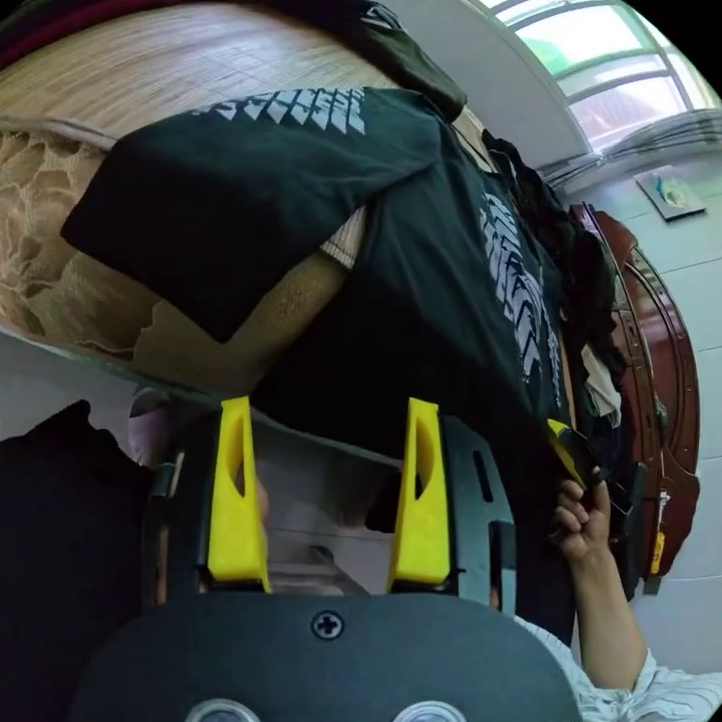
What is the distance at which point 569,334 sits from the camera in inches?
28.16

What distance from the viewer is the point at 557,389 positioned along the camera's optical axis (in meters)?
0.471

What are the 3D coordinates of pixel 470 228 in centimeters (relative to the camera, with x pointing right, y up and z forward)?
(14.6, 17.7, 34.5)

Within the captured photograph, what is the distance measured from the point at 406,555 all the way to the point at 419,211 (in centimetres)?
28.6

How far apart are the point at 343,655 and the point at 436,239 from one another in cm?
30.0

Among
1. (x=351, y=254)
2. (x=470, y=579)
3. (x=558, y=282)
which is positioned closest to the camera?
(x=470, y=579)

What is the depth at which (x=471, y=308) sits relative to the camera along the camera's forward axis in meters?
0.277

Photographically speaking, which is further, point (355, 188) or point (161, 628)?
point (355, 188)

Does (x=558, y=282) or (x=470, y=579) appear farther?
(x=558, y=282)

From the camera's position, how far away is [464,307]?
0.882 feet

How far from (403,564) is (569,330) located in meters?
0.906

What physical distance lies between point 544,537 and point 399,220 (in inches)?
17.02

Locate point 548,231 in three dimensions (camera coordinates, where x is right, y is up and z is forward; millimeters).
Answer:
(610, 436, 774)

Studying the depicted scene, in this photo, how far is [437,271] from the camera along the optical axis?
0.250m

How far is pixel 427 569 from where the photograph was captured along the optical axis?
56 mm

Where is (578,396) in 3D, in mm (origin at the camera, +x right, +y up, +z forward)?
(592, -72, 643)

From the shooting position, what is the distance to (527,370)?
34.8cm

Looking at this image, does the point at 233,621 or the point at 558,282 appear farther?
the point at 558,282

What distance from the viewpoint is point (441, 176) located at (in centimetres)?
34.5

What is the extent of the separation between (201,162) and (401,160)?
0.672ft

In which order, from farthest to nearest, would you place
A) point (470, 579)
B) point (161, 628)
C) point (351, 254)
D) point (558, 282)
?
1. point (558, 282)
2. point (351, 254)
3. point (470, 579)
4. point (161, 628)

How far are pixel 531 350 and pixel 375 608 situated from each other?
414mm

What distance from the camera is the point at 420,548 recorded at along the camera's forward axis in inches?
2.41
